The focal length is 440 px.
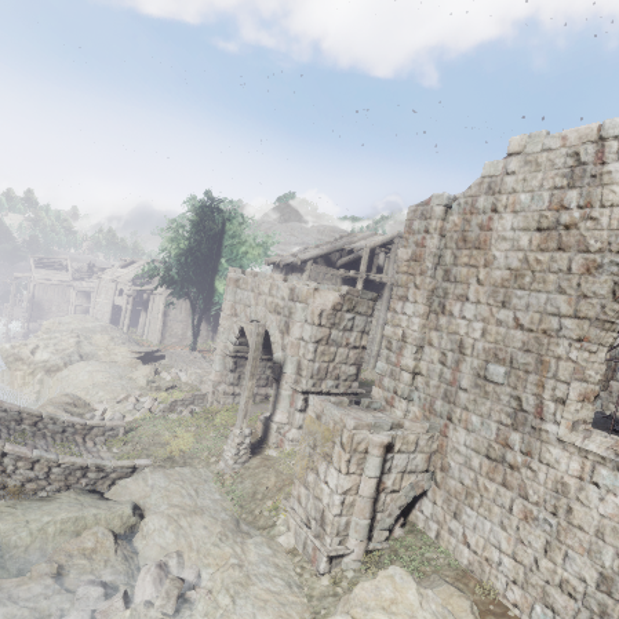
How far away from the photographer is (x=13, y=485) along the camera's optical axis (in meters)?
11.9

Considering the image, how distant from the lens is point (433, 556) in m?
9.69

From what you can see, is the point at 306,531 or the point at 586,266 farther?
the point at 306,531

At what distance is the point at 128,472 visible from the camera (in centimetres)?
1362

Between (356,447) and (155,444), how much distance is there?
9.90 metres

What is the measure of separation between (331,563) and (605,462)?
6.06 m

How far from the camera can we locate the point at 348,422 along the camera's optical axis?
9.58 meters

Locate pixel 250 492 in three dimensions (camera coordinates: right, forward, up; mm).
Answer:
(-1794, 12865, -5587)

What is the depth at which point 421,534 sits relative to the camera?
1040 centimetres

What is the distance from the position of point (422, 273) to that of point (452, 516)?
19.8ft

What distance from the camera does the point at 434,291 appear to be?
11514 millimetres

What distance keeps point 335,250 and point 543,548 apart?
2323 centimetres

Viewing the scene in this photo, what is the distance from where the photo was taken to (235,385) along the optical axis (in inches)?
787

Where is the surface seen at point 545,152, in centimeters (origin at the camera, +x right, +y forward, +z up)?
(498, 963, 326)

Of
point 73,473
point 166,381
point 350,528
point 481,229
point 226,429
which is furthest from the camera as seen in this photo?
point 166,381

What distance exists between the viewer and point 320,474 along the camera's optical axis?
33.4 ft

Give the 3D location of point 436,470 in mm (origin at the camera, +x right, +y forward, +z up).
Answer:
(3156, 10554, -4044)

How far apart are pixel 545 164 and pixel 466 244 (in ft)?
7.49

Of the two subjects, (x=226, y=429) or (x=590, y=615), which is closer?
(x=590, y=615)

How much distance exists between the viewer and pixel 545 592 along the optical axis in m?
7.76

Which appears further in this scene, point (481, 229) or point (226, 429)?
point (226, 429)

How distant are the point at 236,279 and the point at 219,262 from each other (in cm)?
1790

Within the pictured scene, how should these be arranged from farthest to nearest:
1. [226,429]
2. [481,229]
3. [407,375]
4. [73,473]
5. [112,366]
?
[112,366]
[226,429]
[73,473]
[407,375]
[481,229]
